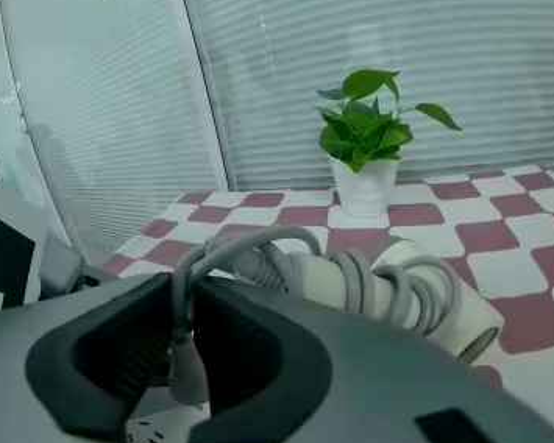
is the camera less than 18in away from the spot at (x=72, y=208)
no
The spot at (x=205, y=58) closer than 30in to the lens?
yes
Quick one: the spot at (x=119, y=183) or the small potted plant at (x=367, y=147), which is farther out from the camera? Answer in a sentence.
The spot at (x=119, y=183) is more distant.
distance from camera to the spot at (x=278, y=25)? Measure in inches. Answer in a sentence.
It's roughly 15in from the lens.
